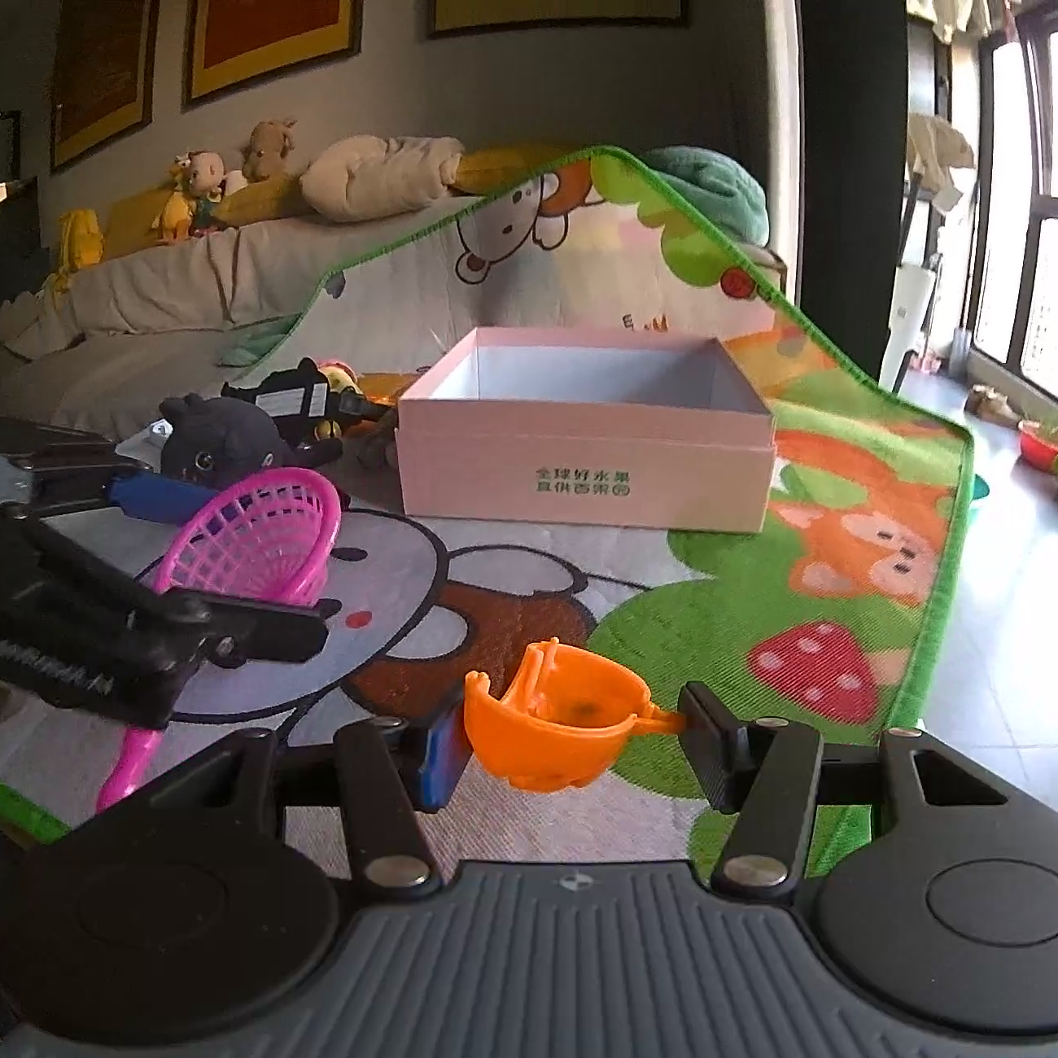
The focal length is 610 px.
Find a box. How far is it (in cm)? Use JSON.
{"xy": [592, 427], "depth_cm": 29.9}
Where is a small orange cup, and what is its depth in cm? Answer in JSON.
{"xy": [569, 744], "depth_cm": 11.1}
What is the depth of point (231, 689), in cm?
21.3
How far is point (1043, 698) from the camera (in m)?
0.934
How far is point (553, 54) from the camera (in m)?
1.177
